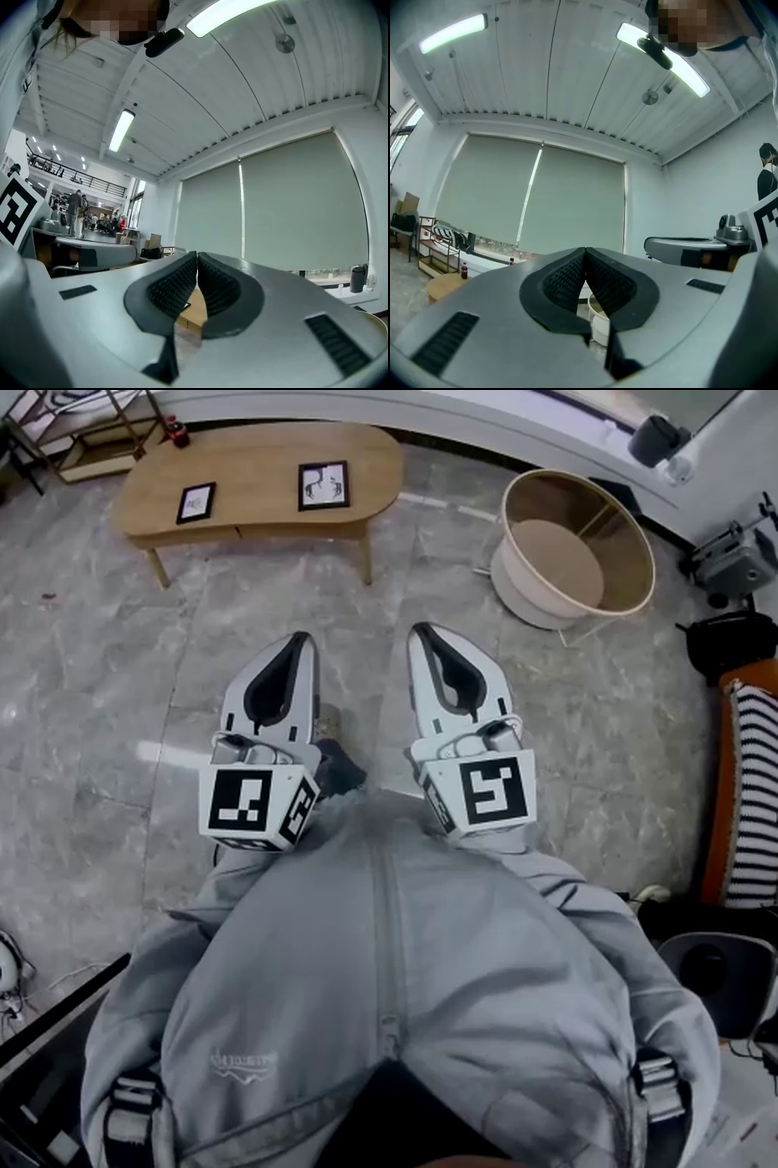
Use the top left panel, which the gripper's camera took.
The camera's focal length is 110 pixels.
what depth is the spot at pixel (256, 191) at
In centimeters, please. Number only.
179.8
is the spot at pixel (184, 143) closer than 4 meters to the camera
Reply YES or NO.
YES
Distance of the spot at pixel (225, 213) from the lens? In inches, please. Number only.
82.8
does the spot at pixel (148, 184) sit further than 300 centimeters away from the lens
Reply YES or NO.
YES
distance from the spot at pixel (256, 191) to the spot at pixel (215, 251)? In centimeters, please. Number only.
131.9
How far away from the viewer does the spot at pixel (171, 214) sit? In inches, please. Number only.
119.8
